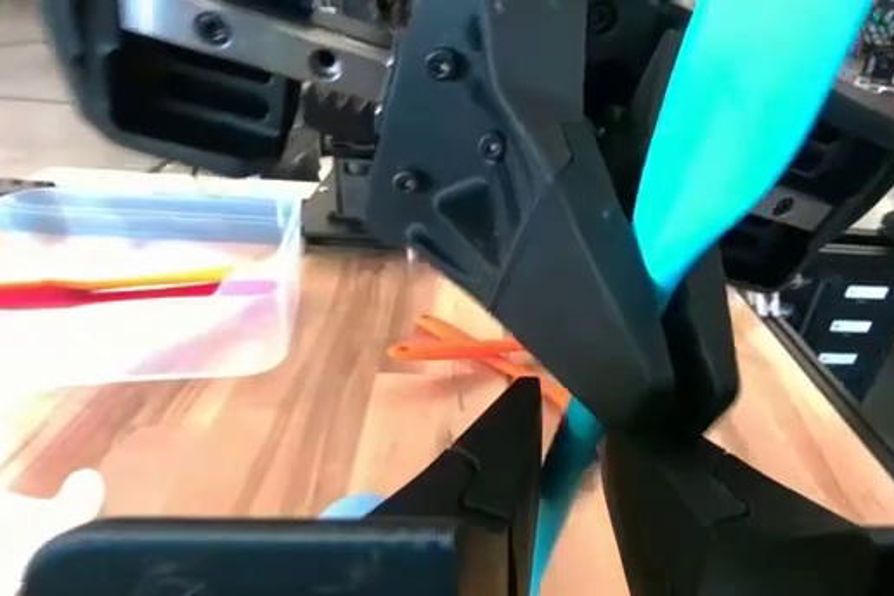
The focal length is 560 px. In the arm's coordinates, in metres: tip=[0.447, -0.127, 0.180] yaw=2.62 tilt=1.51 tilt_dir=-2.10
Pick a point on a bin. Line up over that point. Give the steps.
Bin: pixel (132, 285)
Going straight down, the gripper lands at: (568, 414)
Offset right in the picture ~ -0.259 m
Offset up in the picture ~ 0.254 m
Picture right, in the arm's axes = (cos(yaw), sin(yaw)) = (cos(2.62), sin(2.62)) = (-0.867, 0.498)
Picture up, in the arm's axes = (-sin(yaw), cos(yaw)) = (-0.498, -0.867)
Move = offset right * picture right + offset up * picture up = -0.259 * (-0.867, 0.498) + 0.254 * (-0.498, -0.867) = (0.098, -0.349) m
Goal = tip + move = (0.447, -0.127) + (0.098, -0.349) = (0.545, -0.476) m
Distance to move = sqrt(0.098**2 + (-0.349)**2) = 0.362 m
Lined up to begin with (within 0.02 m)? 0.362 >= 0.02, so no
